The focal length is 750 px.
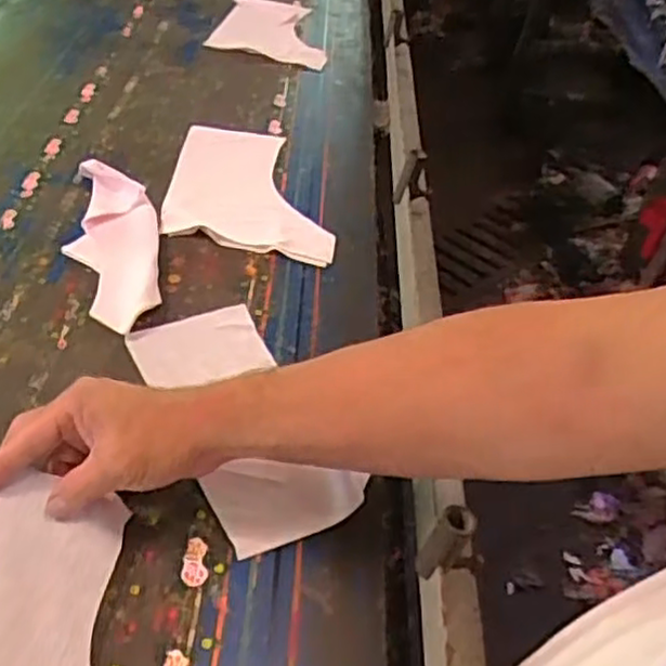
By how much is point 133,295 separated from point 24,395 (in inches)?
5.37

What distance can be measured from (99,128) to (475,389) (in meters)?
0.658

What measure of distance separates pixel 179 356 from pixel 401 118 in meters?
0.581

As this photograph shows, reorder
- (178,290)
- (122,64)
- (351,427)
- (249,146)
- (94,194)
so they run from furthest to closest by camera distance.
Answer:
1. (122,64)
2. (249,146)
3. (94,194)
4. (178,290)
5. (351,427)

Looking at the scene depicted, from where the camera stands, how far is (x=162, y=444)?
0.464 metres

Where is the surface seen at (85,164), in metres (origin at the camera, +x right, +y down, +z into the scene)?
(-0.272, -0.185, 0.788)

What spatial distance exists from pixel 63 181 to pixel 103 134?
0.387ft

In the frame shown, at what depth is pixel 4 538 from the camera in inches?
18.68

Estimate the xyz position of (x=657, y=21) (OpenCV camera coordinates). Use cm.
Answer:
(78.7, -76.9, 190.9)

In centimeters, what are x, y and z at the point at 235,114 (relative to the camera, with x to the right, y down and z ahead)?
(-13.3, -29.5, 99.0)

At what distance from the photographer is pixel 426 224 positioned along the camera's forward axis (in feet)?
2.852

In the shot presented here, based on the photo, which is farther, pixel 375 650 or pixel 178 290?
pixel 178 290

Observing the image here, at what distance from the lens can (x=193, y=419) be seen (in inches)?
18.38

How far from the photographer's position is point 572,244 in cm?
269.1

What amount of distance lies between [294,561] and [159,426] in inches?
5.41

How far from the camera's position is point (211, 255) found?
29.31 inches

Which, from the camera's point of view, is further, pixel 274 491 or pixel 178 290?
pixel 178 290

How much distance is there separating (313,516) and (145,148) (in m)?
0.529

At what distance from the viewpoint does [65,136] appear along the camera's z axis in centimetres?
87.6

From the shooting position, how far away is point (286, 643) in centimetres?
47.4

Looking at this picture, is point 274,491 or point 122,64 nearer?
point 274,491

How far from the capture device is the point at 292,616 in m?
0.489

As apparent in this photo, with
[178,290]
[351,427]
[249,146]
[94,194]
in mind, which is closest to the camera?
[351,427]
